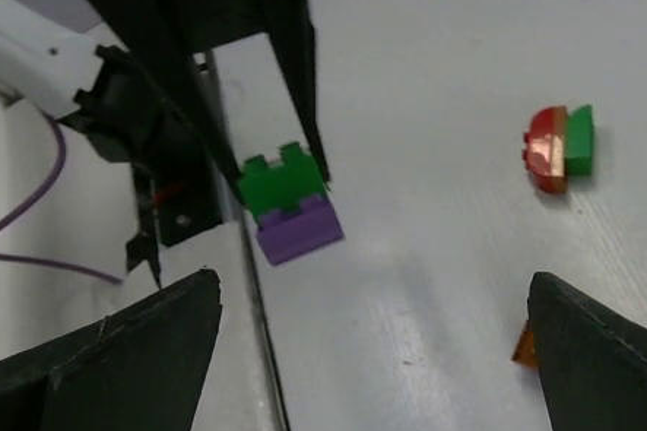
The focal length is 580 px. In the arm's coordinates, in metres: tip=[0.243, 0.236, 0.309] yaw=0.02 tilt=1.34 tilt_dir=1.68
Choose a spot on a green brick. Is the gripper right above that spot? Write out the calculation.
Green brick: at (269, 186)
Going straight down, the gripper lands at: (538, 414)
Offset right in the picture ≈ -0.063 m
Offset up in the picture ≈ 0.060 m
Picture right, in the arm's axes = (cos(yaw), sin(yaw)) = (cos(0.02), sin(0.02)) = (1.000, 0.020)
Picture up, in the arm's axes = (-sin(yaw), cos(yaw)) = (-0.020, 1.000)
Move = offset right · picture right + offset up · picture up = -0.063 · (1.000, 0.020) + 0.060 · (-0.020, 1.000) = (-0.064, 0.059) m
Target = tip + move = (0.243, 0.236) + (-0.064, 0.059) = (0.179, 0.295) m
Length of the move = √((-0.064)² + 0.059²) = 0.087 m
Lined up (within 0.02 m)? 0.087 ≥ 0.02, so no
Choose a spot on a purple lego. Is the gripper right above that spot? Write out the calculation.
Purple lego: at (288, 235)
Going straight down, the gripper lands at: (538, 414)
Offset right in the picture ≈ -0.054 m
Offset up in the picture ≈ 0.039 m
Picture right, in the arm's axes = (cos(yaw), sin(yaw)) = (cos(0.02), sin(0.02)) = (1.000, 0.020)
Picture up, in the arm's axes = (-sin(yaw), cos(yaw)) = (-0.020, 1.000)
Move = offset right · picture right + offset up · picture up = -0.054 · (1.000, 0.020) + 0.039 · (-0.020, 1.000) = (-0.055, 0.038) m
Target = tip + move = (0.243, 0.236) + (-0.055, 0.038) = (0.188, 0.274) m
Length of the move = √((-0.055)² + 0.038²) = 0.067 m
Lined up (within 0.02 m)? 0.067 ≥ 0.02, so no
